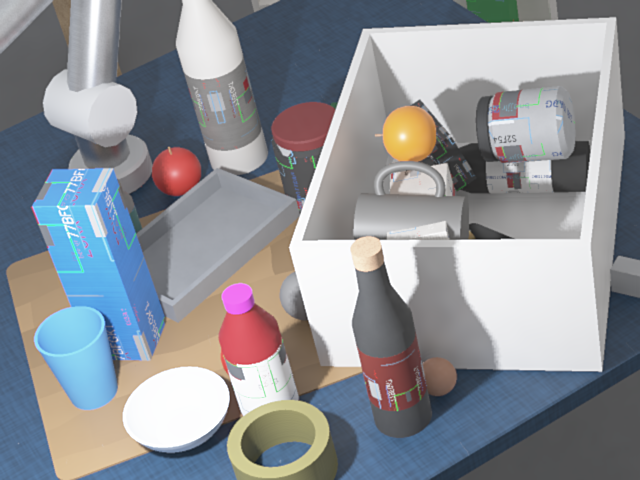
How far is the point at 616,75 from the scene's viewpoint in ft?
5.593

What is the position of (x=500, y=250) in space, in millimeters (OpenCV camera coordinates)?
(175, 10, 1441)

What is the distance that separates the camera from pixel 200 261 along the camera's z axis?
1.775 meters

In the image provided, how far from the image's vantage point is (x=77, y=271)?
1589 millimetres

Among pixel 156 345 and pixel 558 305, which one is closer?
pixel 558 305

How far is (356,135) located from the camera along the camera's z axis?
171.5 centimetres

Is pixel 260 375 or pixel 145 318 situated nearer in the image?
pixel 260 375

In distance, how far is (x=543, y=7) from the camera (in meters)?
3.086

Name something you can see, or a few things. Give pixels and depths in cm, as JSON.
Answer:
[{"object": "bottle", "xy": [254, 351], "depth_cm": 146.7}, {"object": "cup", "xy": [84, 366], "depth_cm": 156.9}]

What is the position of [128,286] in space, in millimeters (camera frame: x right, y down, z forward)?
(-207, 50, 1602)

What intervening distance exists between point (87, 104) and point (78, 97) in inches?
0.82

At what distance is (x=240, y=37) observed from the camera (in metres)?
2.162

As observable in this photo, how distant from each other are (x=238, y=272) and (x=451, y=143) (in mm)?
297

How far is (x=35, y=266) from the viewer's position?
6.013 ft

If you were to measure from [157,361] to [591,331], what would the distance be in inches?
19.17

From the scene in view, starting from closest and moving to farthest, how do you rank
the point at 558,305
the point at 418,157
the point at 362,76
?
1. the point at 558,305
2. the point at 418,157
3. the point at 362,76

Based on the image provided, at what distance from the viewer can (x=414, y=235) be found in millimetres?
1546

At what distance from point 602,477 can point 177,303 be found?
1.109 m
